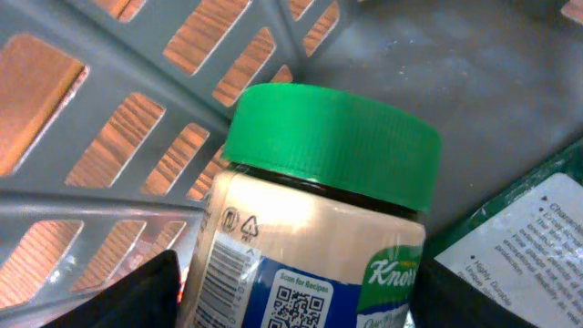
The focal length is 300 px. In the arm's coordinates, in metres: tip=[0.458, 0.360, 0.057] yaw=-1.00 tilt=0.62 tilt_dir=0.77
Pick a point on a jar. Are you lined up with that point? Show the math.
Jar: at (306, 259)
Going straight down, the gripper lands at: (290, 268)
Offset right in the image ≈ 0.008 m
Offset up in the image ≈ 0.008 m
Image right, in the arm's axes = (cos(yaw), sin(yaw)) = (cos(-1.00), sin(-1.00)) = (0.540, -0.841)
Image up, in the arm's axes = (-sin(yaw), cos(yaw)) = (0.841, 0.540)
Move = offset right × image right + offset up × image up = 0.008 × (0.540, -0.841) + 0.008 × (0.841, 0.540) = (0.011, -0.002) m
Goal = tip + move = (0.458, 0.360) + (0.011, -0.002) = (0.469, 0.358) m
Length of the move = √(0.011² + (-0.002)²) = 0.011 m
Lined up (within 0.02 m)? 0.011 < 0.02, so yes
